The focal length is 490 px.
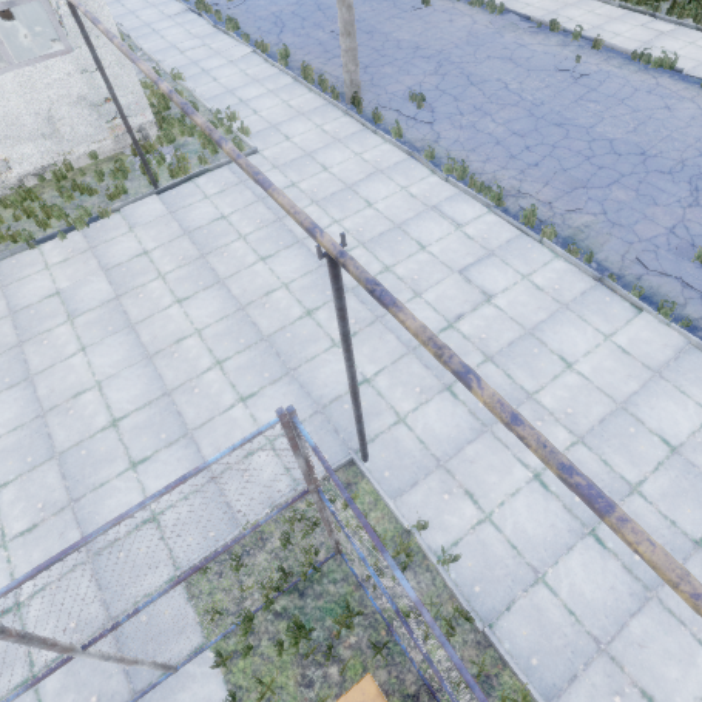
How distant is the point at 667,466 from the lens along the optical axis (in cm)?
744

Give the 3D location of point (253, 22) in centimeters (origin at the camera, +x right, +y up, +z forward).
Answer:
(-391, 1333, 1941)

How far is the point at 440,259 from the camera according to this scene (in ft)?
34.4

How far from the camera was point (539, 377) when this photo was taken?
28.1ft

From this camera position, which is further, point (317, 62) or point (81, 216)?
point (317, 62)

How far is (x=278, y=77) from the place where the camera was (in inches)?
640

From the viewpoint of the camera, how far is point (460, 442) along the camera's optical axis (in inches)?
315

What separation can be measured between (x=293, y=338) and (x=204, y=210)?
16.2 ft

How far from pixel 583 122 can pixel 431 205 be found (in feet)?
18.2

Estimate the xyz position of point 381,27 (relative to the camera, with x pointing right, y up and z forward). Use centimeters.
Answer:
(119, 1236, 1811)

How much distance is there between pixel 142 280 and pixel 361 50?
12.1 meters

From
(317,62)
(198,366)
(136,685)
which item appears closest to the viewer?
(136,685)

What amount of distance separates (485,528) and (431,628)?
447 cm

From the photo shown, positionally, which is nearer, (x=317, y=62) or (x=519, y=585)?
(x=519, y=585)

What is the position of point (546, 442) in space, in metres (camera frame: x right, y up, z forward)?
(1.21, -0.55, 3.04)

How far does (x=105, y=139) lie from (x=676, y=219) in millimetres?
14812

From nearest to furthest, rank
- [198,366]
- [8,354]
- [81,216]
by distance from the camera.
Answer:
[198,366], [8,354], [81,216]

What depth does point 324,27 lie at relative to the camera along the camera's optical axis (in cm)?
1856

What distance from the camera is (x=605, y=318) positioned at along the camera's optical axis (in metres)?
9.16

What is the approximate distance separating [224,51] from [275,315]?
43.9ft

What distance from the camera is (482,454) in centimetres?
784

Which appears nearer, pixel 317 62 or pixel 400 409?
pixel 400 409

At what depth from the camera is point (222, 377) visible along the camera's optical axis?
9194 mm
